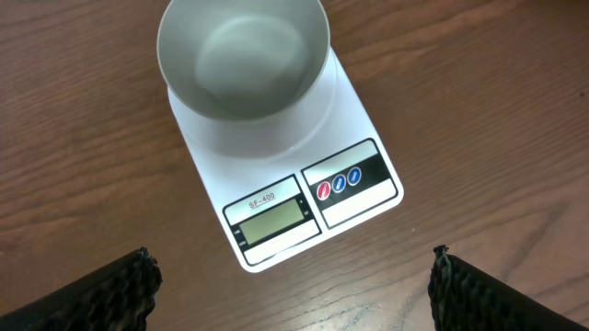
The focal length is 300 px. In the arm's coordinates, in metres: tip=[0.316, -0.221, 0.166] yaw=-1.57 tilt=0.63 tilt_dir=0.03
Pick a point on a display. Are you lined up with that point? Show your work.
Display: pixel (282, 215)
Where the gripper would land if it went straight down: (298, 239)
Error right in the picture ~ -0.013 m
Error up in the picture ~ 0.019 m
Picture right, in the arm's axes = (cos(yaw), sin(yaw)) = (cos(-1.57), sin(-1.57)) = (0.001, -1.000)
Picture up, in the arm's axes = (-sin(yaw), cos(yaw)) = (1.000, 0.001)
Move = error right * picture right + error up * picture up = -0.013 * (0.001, -1.000) + 0.019 * (1.000, 0.001) = (0.019, 0.013) m
Target = tip + move = (0.316, -0.221) + (0.019, 0.013) = (0.335, -0.208) m
Length of the move = sqrt(0.019**2 + 0.013**2) = 0.023 m
Lined up (within 0.02 m)? 0.023 >= 0.02, so no
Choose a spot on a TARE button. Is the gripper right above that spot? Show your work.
TARE button: pixel (338, 184)
Where the gripper would land if it went straight down: (298, 239)
Error right in the picture ~ 0.033 m
Error up in the picture ~ 0.046 m
Picture right, in the arm's axes = (cos(yaw), sin(yaw)) = (cos(-1.57), sin(-1.57)) = (0.001, -1.000)
Picture up, in the arm's axes = (-sin(yaw), cos(yaw)) = (1.000, 0.001)
Move = error right * picture right + error up * picture up = 0.033 * (0.001, -1.000) + 0.046 * (1.000, 0.001) = (0.046, -0.033) m
Target = tip + move = (0.316, -0.221) + (0.046, -0.033) = (0.362, -0.254) m
Length of the move = sqrt(0.046**2 + (-0.033)**2) = 0.057 m
Lined up (within 0.02 m)? 0.057 >= 0.02, so no
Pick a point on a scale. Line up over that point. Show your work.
Scale: pixel (299, 176)
Where the gripper would land if it went straight down: (298, 239)
Error right in the picture ~ 0.000 m
Error up in the picture ~ 0.052 m
Picture right, in the arm's axes = (cos(yaw), sin(yaw)) = (cos(-1.57), sin(-1.57)) = (0.001, -1.000)
Picture up, in the arm's axes = (-sin(yaw), cos(yaw)) = (1.000, 0.001)
Move = error right * picture right + error up * picture up = 0.000 * (0.001, -1.000) + 0.052 * (1.000, 0.001) = (0.052, 0.000) m
Target = tip + move = (0.316, -0.221) + (0.052, 0.000) = (0.368, -0.221) m
Length of the move = sqrt(0.052**2 + 0.000**2) = 0.052 m
Lined up to begin with (within 0.02 m)? 0.052 >= 0.02, so no
